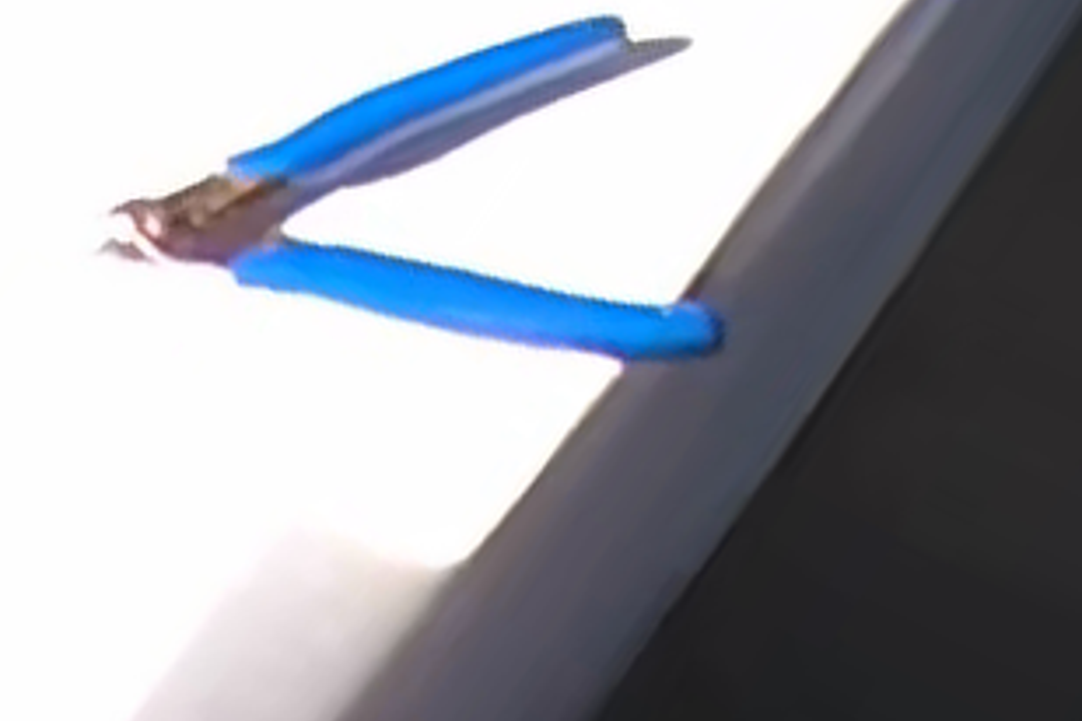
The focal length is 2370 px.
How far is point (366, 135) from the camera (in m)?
0.472
